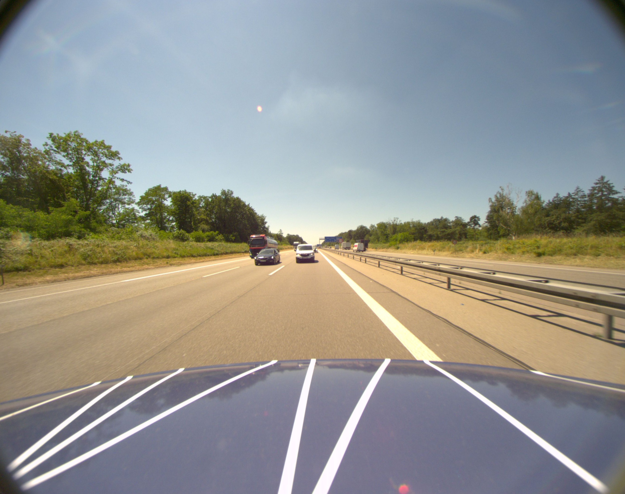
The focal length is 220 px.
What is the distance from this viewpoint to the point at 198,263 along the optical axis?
85.3ft

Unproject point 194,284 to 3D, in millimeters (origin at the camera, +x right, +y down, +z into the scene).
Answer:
(-5810, 1689, 10731)

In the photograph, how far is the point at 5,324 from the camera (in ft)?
17.7

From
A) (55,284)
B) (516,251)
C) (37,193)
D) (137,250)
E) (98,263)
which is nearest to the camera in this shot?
(55,284)

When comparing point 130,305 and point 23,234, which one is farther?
point 23,234

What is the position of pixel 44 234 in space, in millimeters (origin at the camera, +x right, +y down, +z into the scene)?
(-23141, -1264, 18870)

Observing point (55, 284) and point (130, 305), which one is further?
point (55, 284)

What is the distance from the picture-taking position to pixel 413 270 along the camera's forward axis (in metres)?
9.08

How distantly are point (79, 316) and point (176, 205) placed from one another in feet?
269

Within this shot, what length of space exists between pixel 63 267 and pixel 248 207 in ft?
223

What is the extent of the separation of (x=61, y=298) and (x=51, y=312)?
285cm

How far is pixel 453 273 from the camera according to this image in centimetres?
733

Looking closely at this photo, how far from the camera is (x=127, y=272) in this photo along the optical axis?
648 inches

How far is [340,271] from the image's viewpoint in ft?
44.7

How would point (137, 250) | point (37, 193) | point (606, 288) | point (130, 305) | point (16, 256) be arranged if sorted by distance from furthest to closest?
point (37, 193) > point (137, 250) > point (16, 256) > point (606, 288) > point (130, 305)

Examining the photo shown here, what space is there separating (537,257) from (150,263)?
40.1m

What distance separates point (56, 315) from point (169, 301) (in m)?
2.62

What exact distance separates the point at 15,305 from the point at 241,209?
229 ft

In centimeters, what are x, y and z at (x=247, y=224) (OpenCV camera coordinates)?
(-2197, -811, 7247)

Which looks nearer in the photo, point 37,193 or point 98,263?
point 98,263

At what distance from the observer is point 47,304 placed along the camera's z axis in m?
7.48

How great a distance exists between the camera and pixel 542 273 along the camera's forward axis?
45.7 ft

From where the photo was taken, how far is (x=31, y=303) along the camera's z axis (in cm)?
762
